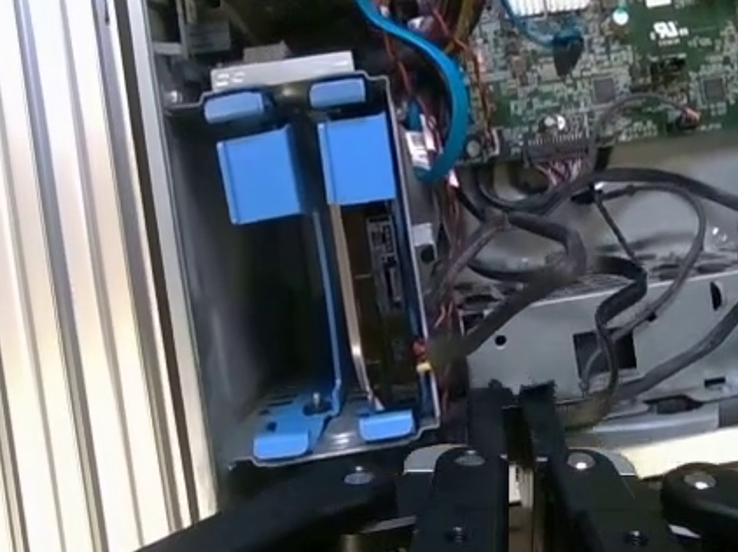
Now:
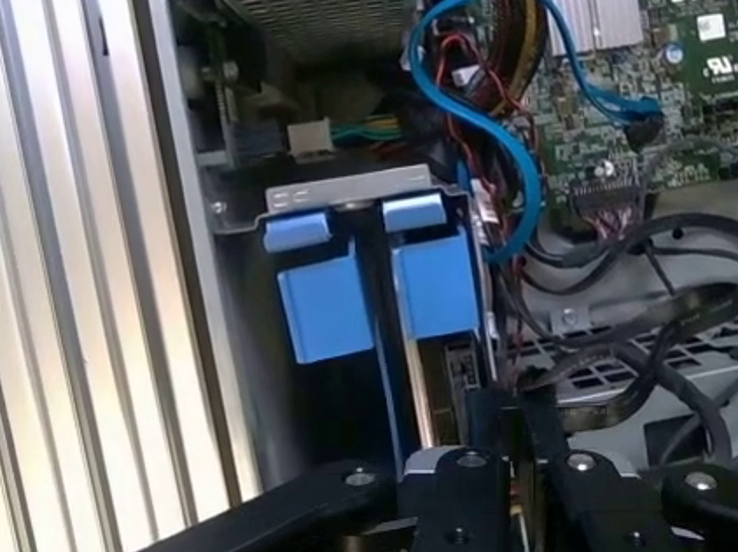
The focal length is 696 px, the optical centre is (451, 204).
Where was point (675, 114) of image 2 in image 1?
[624, 74]
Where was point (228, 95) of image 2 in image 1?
[187, 2]
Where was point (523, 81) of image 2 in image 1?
[468, 22]
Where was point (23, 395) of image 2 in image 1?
[15, 323]
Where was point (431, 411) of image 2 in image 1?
[353, 275]
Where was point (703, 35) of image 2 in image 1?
[650, 2]
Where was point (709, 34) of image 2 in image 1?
[655, 1]
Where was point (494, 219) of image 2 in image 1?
[432, 146]
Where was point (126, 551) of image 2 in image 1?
[101, 475]
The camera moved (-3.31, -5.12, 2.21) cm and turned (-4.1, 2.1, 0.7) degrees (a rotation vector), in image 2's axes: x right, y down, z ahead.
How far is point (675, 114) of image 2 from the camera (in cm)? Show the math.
Match in image 1: (624, 74)
Lens distortion: small
Without the rotation = (624, 74) rotated by (4.1, -2.1, -0.7) degrees = (598, 21)
Parallax in y = 21 - 114 = -93 px
Pixels from centre = 21 - 204 = -183 px
Depth = (focal length * move down - pixels from centre * move ahead) / parallax = (696 * (-5.12) - (-183) * 2.21) / (-93) = (-3563.52 - (-404.43)) / (-93) = -3159.09 / (-93) = 34.0 cm
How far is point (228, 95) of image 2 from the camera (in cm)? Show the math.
Match in image 1: (187, 2)
Lens distortion: small
Without the rotation = (187, 2) rotated by (4.1, -2.1, -0.7) degrees = (148, -53)
Parallax in y = -53 - 95 = -148 px
Pixels from centre = -53 - 204 = -257 px
Depth = (focal length * move down - pixels from centre * move ahead) / parallax = (696 * (-5.12) - (-257) * 2.21) / (-148) = (-3563.52 - (-567.97)) / (-148) = -2995.55 / (-148) = 20.2 cm
